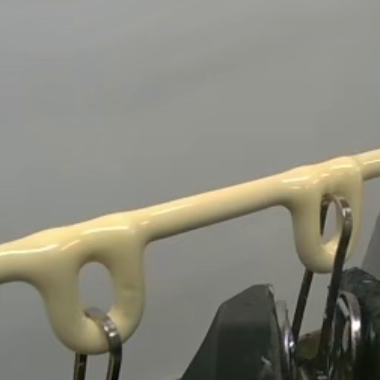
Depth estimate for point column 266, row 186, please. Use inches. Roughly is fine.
4 inches
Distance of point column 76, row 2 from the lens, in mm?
665 millimetres
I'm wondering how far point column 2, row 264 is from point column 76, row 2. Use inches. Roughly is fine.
24 inches
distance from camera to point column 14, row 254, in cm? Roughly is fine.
9 centimetres
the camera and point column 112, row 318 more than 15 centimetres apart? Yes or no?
no
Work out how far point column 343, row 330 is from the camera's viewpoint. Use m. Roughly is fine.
0.09 metres
